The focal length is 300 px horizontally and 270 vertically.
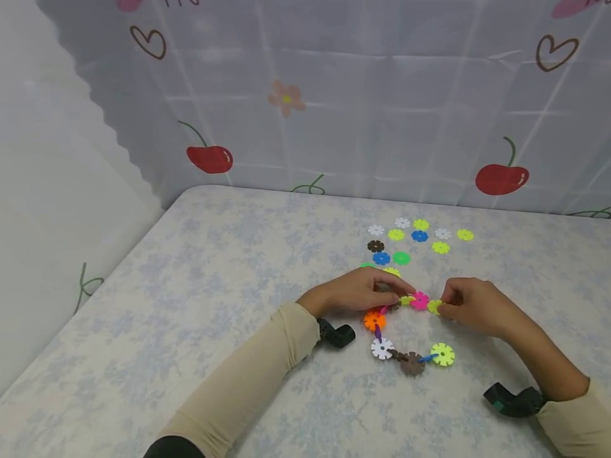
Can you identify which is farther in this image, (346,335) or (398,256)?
(398,256)

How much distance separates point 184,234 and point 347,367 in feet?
1.418

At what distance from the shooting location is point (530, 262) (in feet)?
1.675

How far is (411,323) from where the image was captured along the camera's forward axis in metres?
0.460

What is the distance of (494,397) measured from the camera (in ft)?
1.120

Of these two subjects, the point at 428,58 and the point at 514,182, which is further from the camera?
the point at 514,182

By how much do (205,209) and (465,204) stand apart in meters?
0.574

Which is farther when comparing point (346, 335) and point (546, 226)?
point (546, 226)

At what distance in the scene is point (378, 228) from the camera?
0.610 m

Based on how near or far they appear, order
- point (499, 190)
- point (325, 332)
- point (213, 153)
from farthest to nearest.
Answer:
point (213, 153) > point (499, 190) > point (325, 332)

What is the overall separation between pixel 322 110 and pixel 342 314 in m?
0.397

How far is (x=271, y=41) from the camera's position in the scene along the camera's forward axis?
0.485m

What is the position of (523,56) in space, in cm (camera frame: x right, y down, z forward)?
(31.0, -27.3, 39.8)

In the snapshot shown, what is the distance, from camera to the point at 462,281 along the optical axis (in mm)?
410

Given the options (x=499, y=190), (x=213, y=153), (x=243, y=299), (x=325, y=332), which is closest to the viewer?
(x=325, y=332)

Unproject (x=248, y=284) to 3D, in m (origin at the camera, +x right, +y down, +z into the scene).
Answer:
(-0.097, 0.108, 0.545)

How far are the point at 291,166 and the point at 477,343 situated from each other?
20.00 inches

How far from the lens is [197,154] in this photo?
2.276ft

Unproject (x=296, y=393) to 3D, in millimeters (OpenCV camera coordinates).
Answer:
(-12, 243, 408)

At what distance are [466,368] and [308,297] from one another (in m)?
0.246

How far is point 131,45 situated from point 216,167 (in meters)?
0.272

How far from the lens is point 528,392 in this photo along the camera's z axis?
33.0cm

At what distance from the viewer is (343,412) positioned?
38.3 centimetres
